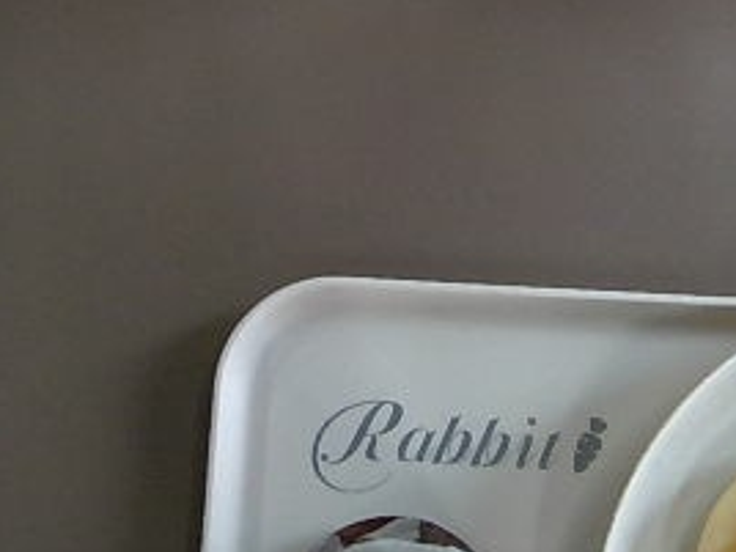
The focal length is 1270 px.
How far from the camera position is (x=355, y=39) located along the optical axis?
0.402 m

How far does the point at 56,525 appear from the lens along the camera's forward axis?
0.384m

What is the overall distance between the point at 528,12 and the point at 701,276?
9.9 cm

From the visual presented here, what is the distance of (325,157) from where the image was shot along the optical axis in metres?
0.397

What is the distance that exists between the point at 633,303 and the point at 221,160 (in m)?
0.134

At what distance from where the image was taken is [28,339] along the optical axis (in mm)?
392

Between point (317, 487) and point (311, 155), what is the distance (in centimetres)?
10.2

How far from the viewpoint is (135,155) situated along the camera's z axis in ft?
1.307

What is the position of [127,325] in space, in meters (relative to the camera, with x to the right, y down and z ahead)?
(-0.074, 0.015, 0.392)

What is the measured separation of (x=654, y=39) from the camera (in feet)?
1.309

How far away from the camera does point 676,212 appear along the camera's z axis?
391 millimetres

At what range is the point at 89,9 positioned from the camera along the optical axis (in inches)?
15.94

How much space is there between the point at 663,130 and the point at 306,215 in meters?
0.115

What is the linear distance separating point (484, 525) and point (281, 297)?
0.090 meters

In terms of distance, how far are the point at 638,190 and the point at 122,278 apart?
162mm

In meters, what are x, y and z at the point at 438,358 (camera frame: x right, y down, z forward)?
(0.021, 0.025, 0.387)

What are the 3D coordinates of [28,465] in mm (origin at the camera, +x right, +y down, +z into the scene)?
(-102, 57, 387)

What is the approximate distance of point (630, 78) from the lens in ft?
1.305
